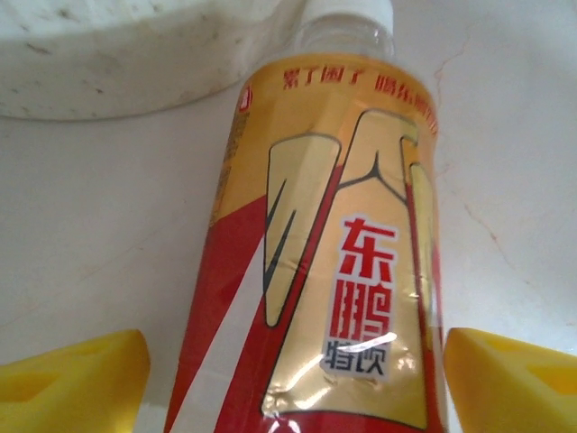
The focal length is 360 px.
Question: When you look at this picture and think about how far things are from the camera, which would you say is nearer, pixel x=534, y=357 or pixel x=544, y=45?
Answer: pixel x=534, y=357

Question: For this image, is pixel x=426, y=298 less than 5 centimeters away from the camera?
Answer: no

Question: If I'm looking through this camera, how far away is pixel x=341, y=318 in cm? Number only.
Answer: 6.4

Question: How far are pixel x=544, y=45 and pixel x=518, y=336 from each other in cm? Number only.
Answer: 14.7

Question: am i right that pixel x=518, y=336 is further from camera than pixel x=131, y=361
Answer: yes

